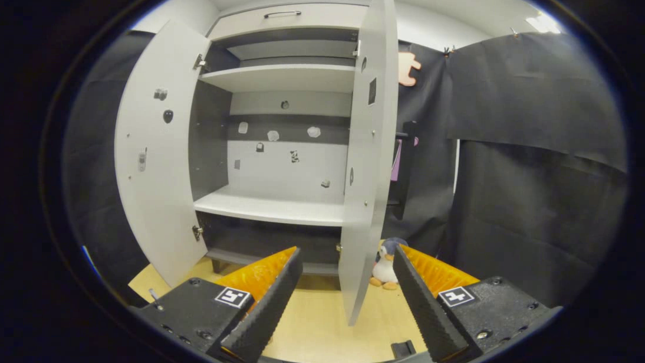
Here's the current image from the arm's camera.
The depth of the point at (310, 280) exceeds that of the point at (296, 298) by 4 in.
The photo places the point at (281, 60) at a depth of 25 in.
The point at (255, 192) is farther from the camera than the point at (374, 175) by 19 in.
